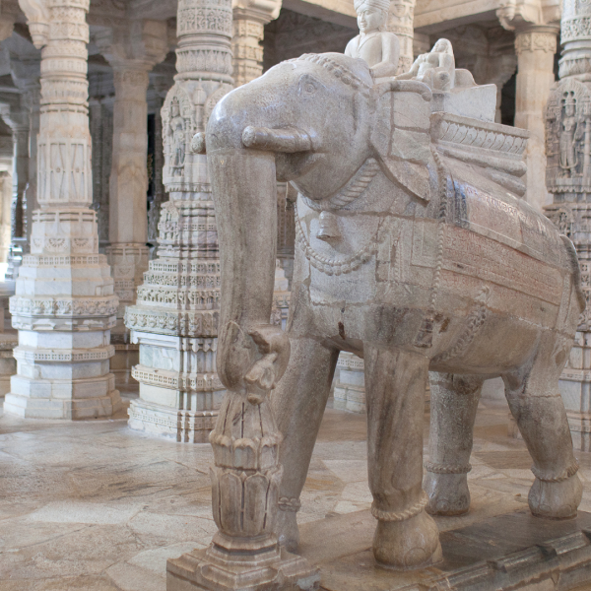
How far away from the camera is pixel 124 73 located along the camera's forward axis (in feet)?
36.1

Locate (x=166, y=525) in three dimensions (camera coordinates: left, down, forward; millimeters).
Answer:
(646, 1157, 4207)

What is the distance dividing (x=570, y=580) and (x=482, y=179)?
4.82 ft

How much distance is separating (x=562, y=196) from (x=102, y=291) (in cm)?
381

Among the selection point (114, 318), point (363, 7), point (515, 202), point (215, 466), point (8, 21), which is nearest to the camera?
point (215, 466)

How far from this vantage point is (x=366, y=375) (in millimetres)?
2672

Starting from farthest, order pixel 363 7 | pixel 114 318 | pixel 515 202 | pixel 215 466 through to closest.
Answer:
pixel 114 318 > pixel 363 7 > pixel 515 202 > pixel 215 466

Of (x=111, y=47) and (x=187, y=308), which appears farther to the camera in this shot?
(x=111, y=47)

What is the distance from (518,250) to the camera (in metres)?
2.87

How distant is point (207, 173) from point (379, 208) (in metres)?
3.82

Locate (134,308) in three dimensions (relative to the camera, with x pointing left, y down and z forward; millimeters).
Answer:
(1248, 103, 6480)

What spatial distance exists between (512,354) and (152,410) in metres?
3.96

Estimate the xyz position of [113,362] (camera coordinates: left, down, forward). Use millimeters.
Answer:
(2045, 759, 9414)

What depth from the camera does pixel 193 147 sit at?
8.36 feet

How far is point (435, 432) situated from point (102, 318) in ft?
14.4

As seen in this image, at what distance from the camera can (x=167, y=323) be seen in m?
6.14

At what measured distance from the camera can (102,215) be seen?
14.4 meters

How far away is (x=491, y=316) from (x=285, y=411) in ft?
2.48

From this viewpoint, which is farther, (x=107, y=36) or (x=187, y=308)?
(x=107, y=36)

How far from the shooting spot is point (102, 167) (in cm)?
1488

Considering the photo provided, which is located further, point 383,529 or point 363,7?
point 363,7

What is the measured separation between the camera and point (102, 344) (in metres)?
7.27

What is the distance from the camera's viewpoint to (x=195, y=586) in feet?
7.87
